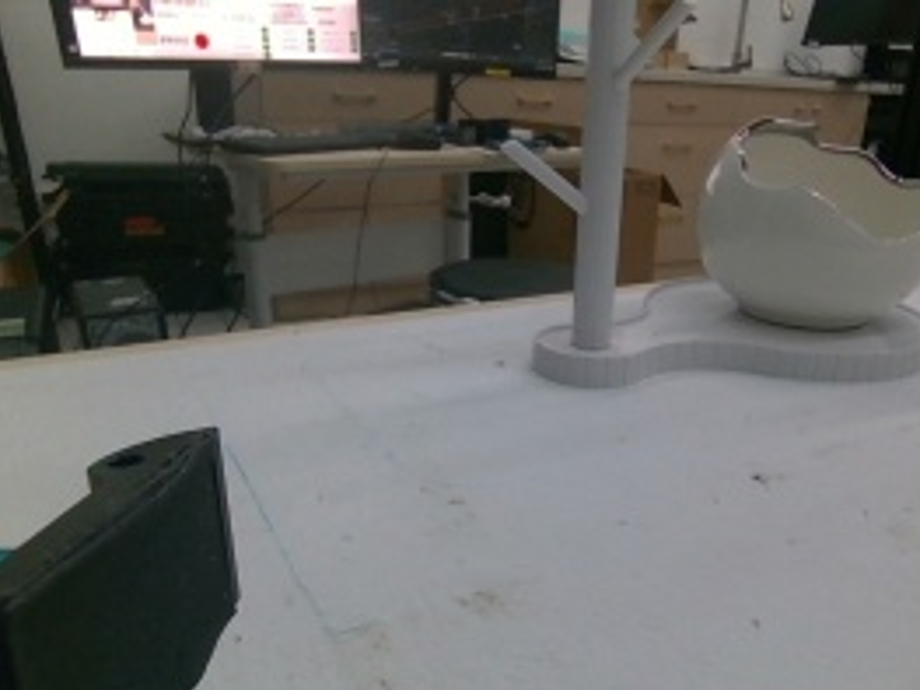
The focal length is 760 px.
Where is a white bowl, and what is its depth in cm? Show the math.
Pixel: (820, 232)
Endpoints: (709, 183), (915, 286)
Apparent size = sqrt((915 - 709)^2 + (286 - 183)^2) = 230 px
Actual size: about 12.3 cm
Depth = focal length * actual size / apparent size = 760 * 12.3 / 230 = 40.6 cm
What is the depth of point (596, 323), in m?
0.380
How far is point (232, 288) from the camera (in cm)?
267.1
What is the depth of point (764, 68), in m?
3.211
